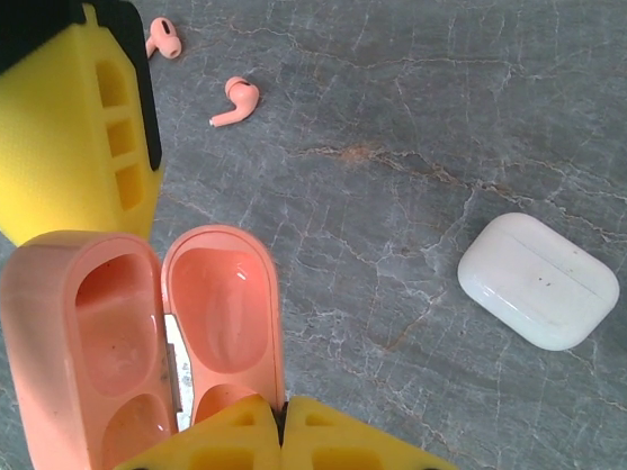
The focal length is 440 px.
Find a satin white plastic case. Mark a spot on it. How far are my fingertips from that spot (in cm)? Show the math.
Where the fingertips would meet: pixel (286, 420), depth ≈ 9.3 cm
Satin white plastic case: pixel (521, 270), depth ≈ 18.8 cm
Ahead = object depth - fingertip depth = 18.8 - 9.3 = 9.5 cm
Right of the fingertips ≈ 10.2 cm
Down from the fingertips ≈ -2.9 cm
Total distance = √(ahead² + right² + down²) = √(9.5² + 10.2² + (-2.9)²) = 14.2 cm
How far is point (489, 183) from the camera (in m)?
0.21
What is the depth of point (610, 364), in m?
0.19
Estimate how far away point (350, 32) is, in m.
0.24
